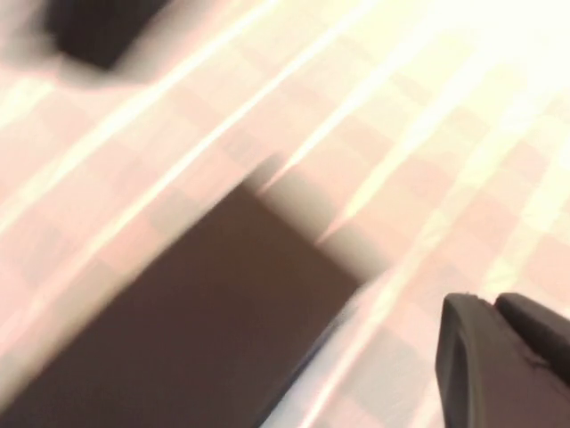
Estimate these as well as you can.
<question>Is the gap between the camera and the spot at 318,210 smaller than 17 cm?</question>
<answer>No</answer>
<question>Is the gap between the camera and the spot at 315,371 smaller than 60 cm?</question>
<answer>Yes</answer>
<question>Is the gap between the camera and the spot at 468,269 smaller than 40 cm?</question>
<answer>Yes</answer>
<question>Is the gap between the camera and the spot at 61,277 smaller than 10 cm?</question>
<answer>No</answer>
